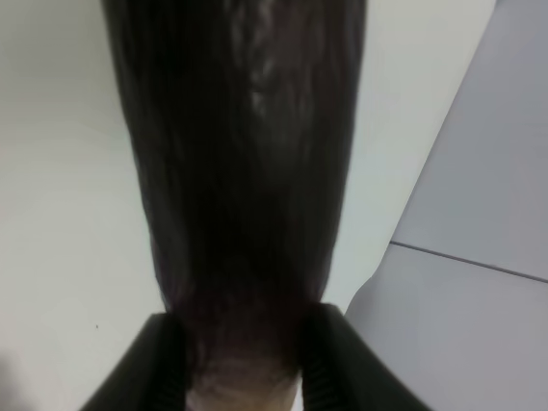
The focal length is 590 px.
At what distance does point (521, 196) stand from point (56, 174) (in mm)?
463

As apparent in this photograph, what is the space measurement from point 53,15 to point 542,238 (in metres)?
0.475

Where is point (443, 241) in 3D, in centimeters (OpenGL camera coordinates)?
(18.1, -3.8, -63.3)

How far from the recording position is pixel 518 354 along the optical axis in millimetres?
547

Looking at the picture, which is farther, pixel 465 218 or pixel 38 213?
pixel 465 218

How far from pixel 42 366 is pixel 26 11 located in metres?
0.189

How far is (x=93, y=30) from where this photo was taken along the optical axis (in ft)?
1.055

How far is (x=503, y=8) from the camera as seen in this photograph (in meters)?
0.688

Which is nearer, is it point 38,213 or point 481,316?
point 38,213

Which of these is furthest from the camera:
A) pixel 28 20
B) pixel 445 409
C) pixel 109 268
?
pixel 445 409

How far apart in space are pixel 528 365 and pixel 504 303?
6.0 cm

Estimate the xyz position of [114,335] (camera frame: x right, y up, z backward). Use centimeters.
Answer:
(-10.0, -8.1, -36.9)

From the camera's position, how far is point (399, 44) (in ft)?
1.857

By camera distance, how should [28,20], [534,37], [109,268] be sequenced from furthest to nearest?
[534,37] > [109,268] > [28,20]

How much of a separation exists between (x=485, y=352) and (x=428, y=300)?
0.249 ft

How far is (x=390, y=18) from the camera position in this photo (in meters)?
0.536

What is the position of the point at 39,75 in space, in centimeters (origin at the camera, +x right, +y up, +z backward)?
(-11.9, 6.6, -30.1)

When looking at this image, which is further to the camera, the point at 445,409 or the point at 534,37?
the point at 534,37

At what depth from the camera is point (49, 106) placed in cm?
30.8

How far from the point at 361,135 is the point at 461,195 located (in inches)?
5.93

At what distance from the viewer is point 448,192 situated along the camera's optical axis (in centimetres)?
65.5

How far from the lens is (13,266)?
30.7 centimetres

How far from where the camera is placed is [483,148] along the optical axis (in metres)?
0.647
